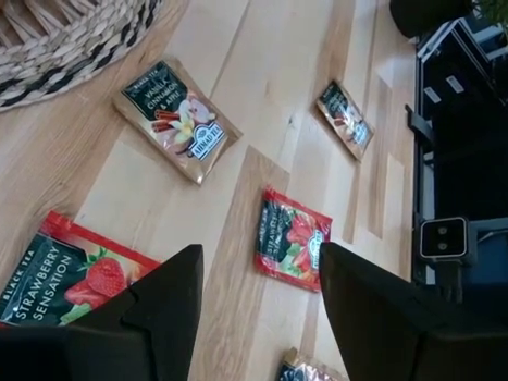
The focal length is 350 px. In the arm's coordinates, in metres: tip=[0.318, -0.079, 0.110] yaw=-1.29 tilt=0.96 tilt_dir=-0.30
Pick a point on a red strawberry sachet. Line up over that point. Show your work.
Red strawberry sachet: at (61, 285)
Spot straight below the gripper: (125, 299)
Offset right in the picture ≈ -0.033 m
Offset up in the picture ≈ 0.003 m
Picture right, in the arm's axes = (cos(yaw), sin(yaw)) = (cos(-1.29), sin(-1.29)) = (0.277, -0.961)
Picture up, in the arm's axes = (-sin(yaw), cos(yaw)) = (0.961, 0.277)
Move = offset right × picture right + offset up × picture up = -0.033 × (0.277, -0.961) + 0.003 × (0.961, 0.277) = (-0.006, 0.033) m
Goal = tip + move = (0.318, -0.079) + (-0.006, 0.033) = (0.312, -0.046) m
Length of the move = √((-0.006)² + 0.033²) = 0.034 m
Lined up before moving (within 0.02 m)? 0.034 ≥ 0.02, so no
